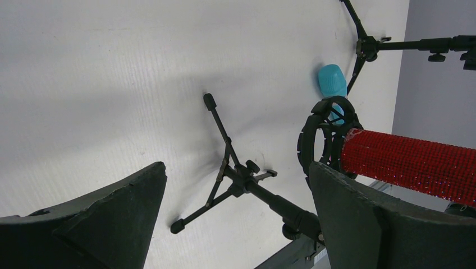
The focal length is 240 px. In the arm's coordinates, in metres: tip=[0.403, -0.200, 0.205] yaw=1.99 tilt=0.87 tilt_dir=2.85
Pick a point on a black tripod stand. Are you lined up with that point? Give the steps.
Black tripod stand: pixel (461, 43)
Spot straight below the gripper: (147, 120)
Error right in the image ≈ 0.415 m
Error up in the image ≈ 0.100 m
Image right, in the arm's axes = (cos(yaw), sin(yaw)) = (cos(1.99), sin(1.99)) = (-0.407, 0.913)
Image up, in the arm's axes = (-sin(yaw), cos(yaw)) = (-0.913, -0.407)
Move = error right × image right + error up × image up = 0.415 × (-0.407, 0.913) + 0.100 × (-0.913, -0.407) = (-0.260, 0.338) m
Target = tip + move = (0.403, -0.200) + (-0.260, 0.338) = (0.143, 0.138) m
Length of the move = √((-0.260)² + 0.338²) = 0.426 m
Lined up (within 0.02 m)? 0.426 ≥ 0.02, so no
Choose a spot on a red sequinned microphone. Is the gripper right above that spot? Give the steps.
Red sequinned microphone: pixel (427, 166)
Spot straight below the gripper: (147, 120)
Error right in the image ≈ 0.118 m
Error up in the image ≈ -0.008 m
Image right, in the arm's axes = (cos(yaw), sin(yaw)) = (cos(1.99), sin(1.99)) = (-0.407, 0.913)
Image up, in the arm's axes = (-sin(yaw), cos(yaw)) = (-0.913, -0.407)
Move = error right × image right + error up × image up = 0.118 × (-0.407, 0.913) + (-0.008) × (-0.913, -0.407) = (-0.041, 0.111) m
Target = tip + move = (0.403, -0.200) + (-0.041, 0.111) = (0.362, -0.089) m
Length of the move = √((-0.041)² + 0.111²) = 0.118 m
Lined up (within 0.02 m)? 0.118 ≥ 0.02, so no
